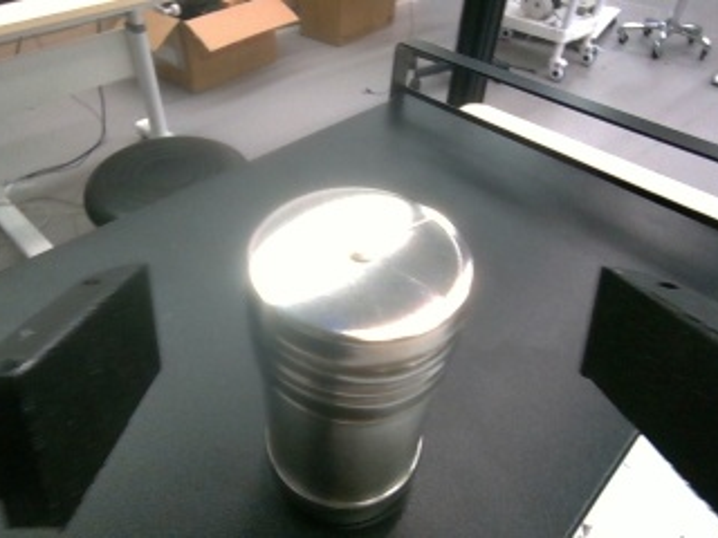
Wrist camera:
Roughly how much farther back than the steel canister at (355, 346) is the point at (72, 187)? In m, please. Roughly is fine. 1.50 metres
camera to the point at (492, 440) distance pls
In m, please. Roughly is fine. 0.15 metres
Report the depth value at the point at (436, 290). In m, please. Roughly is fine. 0.08 metres
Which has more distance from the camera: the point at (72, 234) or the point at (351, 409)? The point at (72, 234)
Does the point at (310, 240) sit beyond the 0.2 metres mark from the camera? No
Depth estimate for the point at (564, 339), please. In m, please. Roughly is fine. 0.18 metres
